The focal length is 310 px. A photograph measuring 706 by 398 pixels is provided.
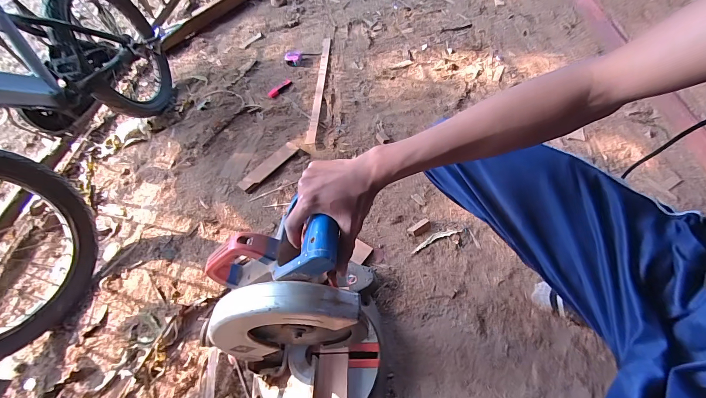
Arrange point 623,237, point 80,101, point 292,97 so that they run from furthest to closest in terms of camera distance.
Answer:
1. point 292,97
2. point 80,101
3. point 623,237

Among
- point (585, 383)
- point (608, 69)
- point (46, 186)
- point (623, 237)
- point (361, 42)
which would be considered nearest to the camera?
point (608, 69)

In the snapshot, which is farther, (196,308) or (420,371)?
(196,308)

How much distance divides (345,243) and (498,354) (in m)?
0.420

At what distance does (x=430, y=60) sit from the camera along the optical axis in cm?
117.7

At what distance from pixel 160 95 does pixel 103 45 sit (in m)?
0.221

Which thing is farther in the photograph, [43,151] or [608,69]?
[43,151]

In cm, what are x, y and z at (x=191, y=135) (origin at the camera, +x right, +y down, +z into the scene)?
(-54.3, -21.2, 105.8)

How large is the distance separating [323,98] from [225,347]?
848mm

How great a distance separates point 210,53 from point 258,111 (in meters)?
0.510

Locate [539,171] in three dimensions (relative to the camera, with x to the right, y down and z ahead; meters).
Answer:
(0.268, -0.039, 0.451)

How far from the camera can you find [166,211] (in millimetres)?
880

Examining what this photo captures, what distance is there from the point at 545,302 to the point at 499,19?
119.1 centimetres

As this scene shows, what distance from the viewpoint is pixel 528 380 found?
553mm

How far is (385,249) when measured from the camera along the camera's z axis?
748 millimetres

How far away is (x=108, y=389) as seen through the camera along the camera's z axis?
615 mm

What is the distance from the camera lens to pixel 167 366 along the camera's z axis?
2.072 feet

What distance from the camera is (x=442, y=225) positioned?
771 millimetres

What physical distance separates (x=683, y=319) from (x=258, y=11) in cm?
176.3

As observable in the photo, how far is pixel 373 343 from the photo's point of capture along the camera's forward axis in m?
0.586

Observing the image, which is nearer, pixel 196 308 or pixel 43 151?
pixel 196 308

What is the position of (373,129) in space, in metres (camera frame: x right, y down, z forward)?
(0.065, -0.217, 0.983)

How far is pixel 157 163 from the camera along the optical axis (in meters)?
1.016
